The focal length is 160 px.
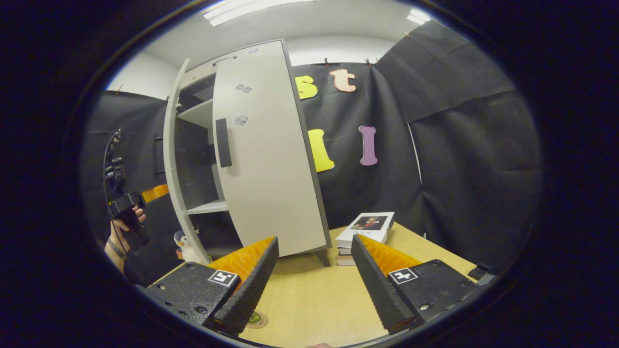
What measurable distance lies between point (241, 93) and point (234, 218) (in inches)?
17.10

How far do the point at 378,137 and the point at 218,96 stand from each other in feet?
3.035

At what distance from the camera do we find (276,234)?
0.436 metres

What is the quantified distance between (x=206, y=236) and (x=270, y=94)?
2.141 feet

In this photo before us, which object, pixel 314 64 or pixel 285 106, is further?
pixel 314 64

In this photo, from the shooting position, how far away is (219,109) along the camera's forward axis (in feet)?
1.206

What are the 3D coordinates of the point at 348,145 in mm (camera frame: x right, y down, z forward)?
(227, -218, 891)

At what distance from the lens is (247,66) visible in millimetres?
375

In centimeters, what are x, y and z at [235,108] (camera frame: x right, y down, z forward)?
(-22.1, -23.3, 37.7)

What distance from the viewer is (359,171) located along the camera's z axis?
91.6 cm

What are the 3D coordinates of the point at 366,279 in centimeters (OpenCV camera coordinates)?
(4.3, 8.8, 8.9)

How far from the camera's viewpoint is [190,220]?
430 millimetres

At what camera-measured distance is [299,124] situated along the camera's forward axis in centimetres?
43.1

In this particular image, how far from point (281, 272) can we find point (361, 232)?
0.363m

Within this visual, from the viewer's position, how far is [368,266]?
0.090 meters

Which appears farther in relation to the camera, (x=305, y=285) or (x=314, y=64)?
(x=314, y=64)

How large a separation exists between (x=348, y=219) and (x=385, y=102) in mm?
952

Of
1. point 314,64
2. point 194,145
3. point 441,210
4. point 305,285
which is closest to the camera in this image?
point 305,285

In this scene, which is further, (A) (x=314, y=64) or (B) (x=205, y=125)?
(A) (x=314, y=64)

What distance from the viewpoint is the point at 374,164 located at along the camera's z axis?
91.6 centimetres

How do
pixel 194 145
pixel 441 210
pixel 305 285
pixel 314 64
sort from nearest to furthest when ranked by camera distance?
pixel 305 285, pixel 194 145, pixel 441 210, pixel 314 64

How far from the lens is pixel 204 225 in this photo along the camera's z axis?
20.06 inches

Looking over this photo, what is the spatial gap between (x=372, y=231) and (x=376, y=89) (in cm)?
107.5
